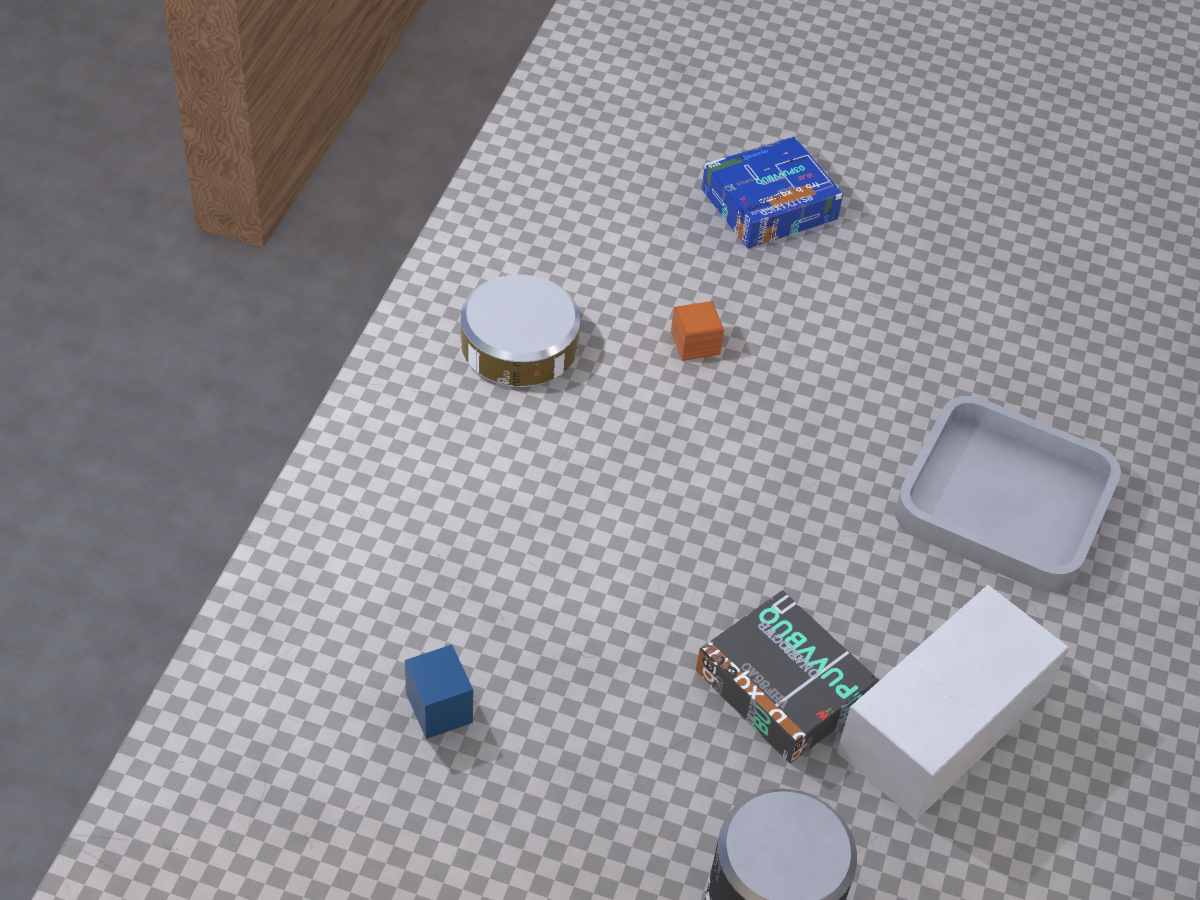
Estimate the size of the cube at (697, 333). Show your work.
Physical size ≈ 3.8 cm
Opposite edges: (693, 304), (701, 357)
Size in the image = √((701 − 693)² + (357 − 304)²) = 54 px
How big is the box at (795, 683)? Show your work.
Physical size ≈ 9.0 cm
Opposite edges: (735, 623), (838, 726)
Size in the image = √((838 − 735)² + (726 − 623)²) = 146 px
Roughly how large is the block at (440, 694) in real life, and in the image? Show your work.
Physical size ≈ 5.0 cm
Opposite edges: (426, 653), (452, 729)
Size in the image = √((452 − 426)² + (729 − 653)²) = 80 px
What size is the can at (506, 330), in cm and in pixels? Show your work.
Physical size ≈ 8.3 cm
Opposite edges: (461, 330), (579, 330)
Size in the image = 579 − 461 = 118 px
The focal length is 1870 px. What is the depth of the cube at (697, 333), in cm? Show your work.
Distance = focal length × physical size / size in the image = 1870 × 3.8 / 54 = 131.6 cm
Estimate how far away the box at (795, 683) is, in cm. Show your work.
Distance = focal length × physical size / size in the image = 1870 × 9.0 / 146 = 115.3 cm
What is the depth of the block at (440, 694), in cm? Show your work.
Distance = focal length × physical size / size in the image = 1870 × 5.0 / 80 = 116.9 cm
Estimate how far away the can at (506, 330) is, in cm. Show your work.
Distance = focal length × physical size / size in the image = 1870 × 8.3 / 118 = 131.5 cm
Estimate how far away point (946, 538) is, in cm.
124.6
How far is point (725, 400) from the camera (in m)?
1.329
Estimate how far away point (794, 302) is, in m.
1.396
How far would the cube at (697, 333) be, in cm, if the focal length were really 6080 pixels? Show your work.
Distance = focal length × physical size / size in the image = 6080 × 3.8 / 54 = 427.9 cm
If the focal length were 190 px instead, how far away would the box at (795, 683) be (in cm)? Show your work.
Distance = focal length × physical size / size in the image = 190 × 9.0 / 146 = 11.7 cm
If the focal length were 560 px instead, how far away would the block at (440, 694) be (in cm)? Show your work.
Distance = focal length × physical size / size in the image = 560 × 5.0 / 80 = 35.0 cm
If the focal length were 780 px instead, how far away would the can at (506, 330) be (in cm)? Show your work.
Distance = focal length × physical size / size in the image = 780 × 8.3 / 118 = 54.9 cm
